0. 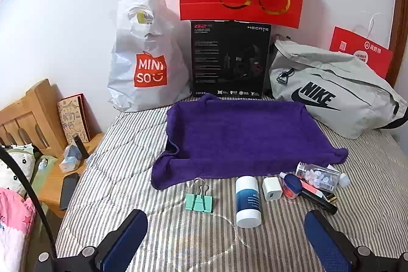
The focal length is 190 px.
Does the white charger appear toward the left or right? right
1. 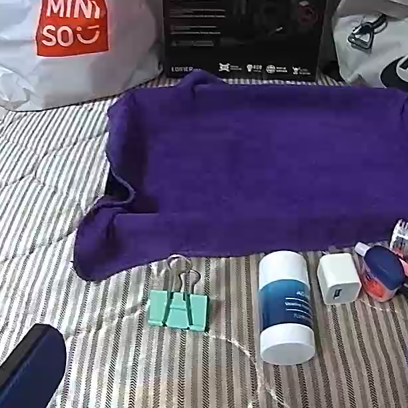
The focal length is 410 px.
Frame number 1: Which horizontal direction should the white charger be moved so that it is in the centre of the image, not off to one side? left
